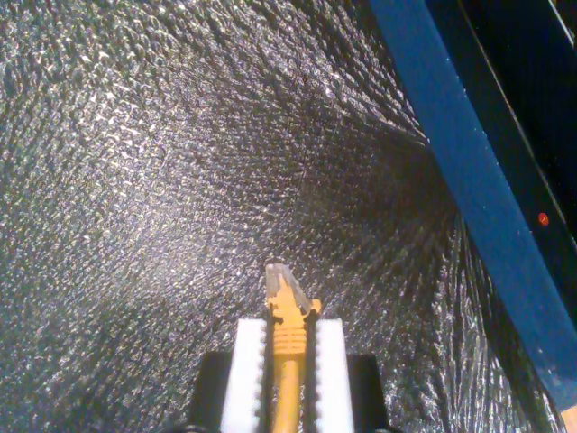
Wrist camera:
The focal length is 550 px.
Give the depth of the spot at column 149, row 352 relative to the camera. Measure in millimeters. Number only.
360

Give the depth of the spot at column 506, row 324 relative to the camera. Measure in millimeters. Number only.
400

Give the depth of the spot at column 135, row 363 relative to the camera. Measure in millimeters. Number only.
356

Give the depth of the spot at column 183, row 252 relative to the camera. Measure in millimeters. Number only.
382

Give the depth of the spot at column 212, row 224 relative to the camera. Measure in millimeters. Number only.
391

Give the depth of the spot at column 185, row 415 relative to the camera. Measure in millimeters. Number only.
353

The spot at column 183, row 252 and the spot at column 185, row 415: distance, in millimeters? Number only.
106

